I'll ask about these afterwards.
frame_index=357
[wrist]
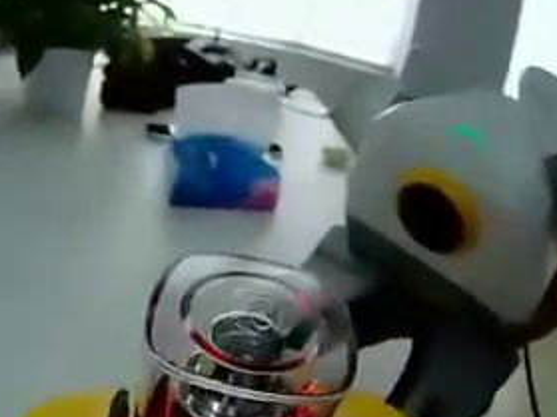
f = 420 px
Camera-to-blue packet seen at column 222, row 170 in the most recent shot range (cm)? 47.8
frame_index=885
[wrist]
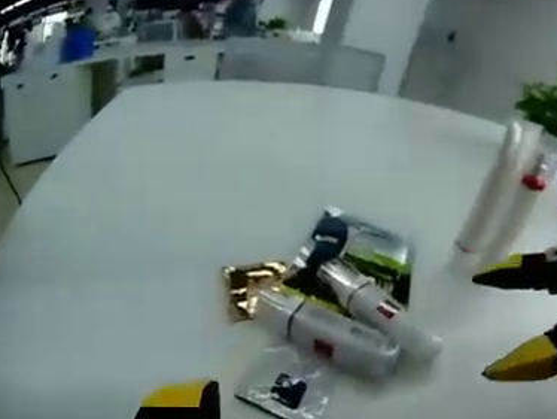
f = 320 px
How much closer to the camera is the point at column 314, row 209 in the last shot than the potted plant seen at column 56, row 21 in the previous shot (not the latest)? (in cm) 18.1
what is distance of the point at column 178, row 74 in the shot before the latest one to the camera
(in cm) 99.3
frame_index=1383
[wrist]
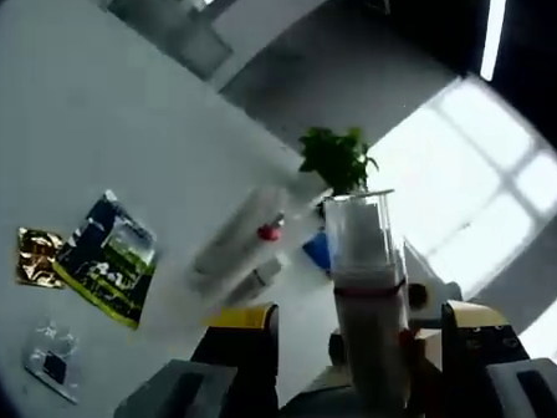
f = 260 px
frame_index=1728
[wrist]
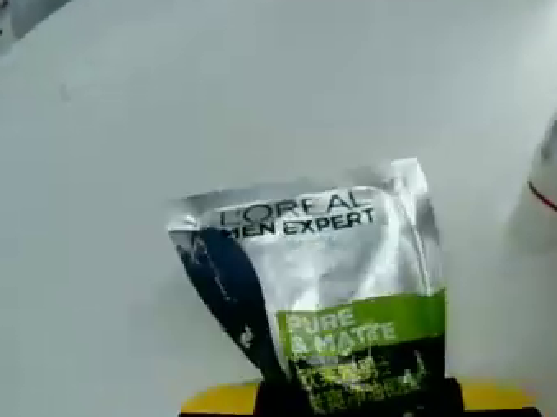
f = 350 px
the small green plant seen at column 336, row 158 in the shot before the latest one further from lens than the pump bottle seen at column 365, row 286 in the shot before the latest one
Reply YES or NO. YES.
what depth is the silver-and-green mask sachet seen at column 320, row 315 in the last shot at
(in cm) 11.8
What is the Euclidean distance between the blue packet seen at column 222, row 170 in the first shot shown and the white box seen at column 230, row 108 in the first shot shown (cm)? 7.8
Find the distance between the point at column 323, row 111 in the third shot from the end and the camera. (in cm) 81.4
